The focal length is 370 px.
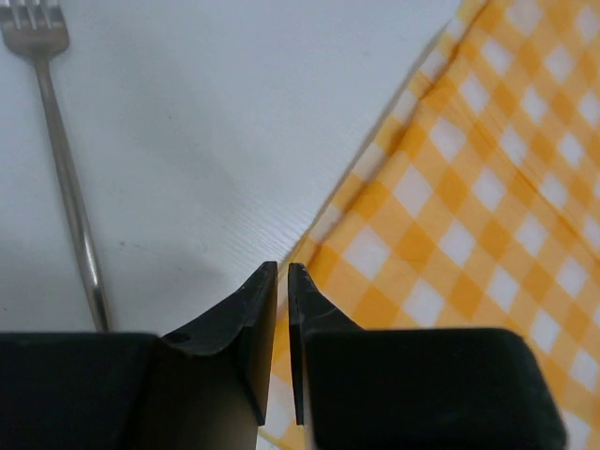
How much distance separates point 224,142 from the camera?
8.01 inches

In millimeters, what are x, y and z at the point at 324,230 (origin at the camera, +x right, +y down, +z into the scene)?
(13, 0, 217)

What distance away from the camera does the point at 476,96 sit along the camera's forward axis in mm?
267

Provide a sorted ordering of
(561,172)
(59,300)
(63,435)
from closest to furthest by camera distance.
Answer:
(63,435)
(59,300)
(561,172)

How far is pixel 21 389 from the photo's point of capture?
30 millimetres

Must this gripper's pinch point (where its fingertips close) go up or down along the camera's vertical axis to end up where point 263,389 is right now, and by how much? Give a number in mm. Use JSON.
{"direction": "down", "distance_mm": 35}

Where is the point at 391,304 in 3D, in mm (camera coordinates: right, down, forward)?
(54, 45, 224)

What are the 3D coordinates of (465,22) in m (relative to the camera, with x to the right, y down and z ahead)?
(0.124, -0.158, 0.275)

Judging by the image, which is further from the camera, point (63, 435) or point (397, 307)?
point (397, 307)

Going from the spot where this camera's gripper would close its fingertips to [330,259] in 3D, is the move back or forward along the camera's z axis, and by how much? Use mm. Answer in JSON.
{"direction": "forward", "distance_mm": 60}

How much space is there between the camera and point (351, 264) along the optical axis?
21.4cm

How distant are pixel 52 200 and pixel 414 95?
0.735ft

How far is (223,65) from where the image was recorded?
20.8cm

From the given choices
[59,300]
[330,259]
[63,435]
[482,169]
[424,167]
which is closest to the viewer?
[63,435]

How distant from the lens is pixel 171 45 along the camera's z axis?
0.199m

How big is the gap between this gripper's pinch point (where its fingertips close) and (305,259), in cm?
6.0

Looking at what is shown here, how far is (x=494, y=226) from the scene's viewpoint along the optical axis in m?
0.261

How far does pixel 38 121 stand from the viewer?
0.566 feet

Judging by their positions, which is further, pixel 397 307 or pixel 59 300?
pixel 397 307

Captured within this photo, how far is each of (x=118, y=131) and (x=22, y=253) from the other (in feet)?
0.237

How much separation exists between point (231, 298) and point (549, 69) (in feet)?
1.082

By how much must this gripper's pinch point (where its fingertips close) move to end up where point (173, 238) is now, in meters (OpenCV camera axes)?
(-0.060, -0.012, 0.039)

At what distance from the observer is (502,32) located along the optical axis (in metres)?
0.278

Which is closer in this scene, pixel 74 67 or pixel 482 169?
pixel 74 67

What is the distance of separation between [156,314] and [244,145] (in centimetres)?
10.1

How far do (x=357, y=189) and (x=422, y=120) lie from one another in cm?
6.8

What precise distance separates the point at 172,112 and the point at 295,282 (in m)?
0.130
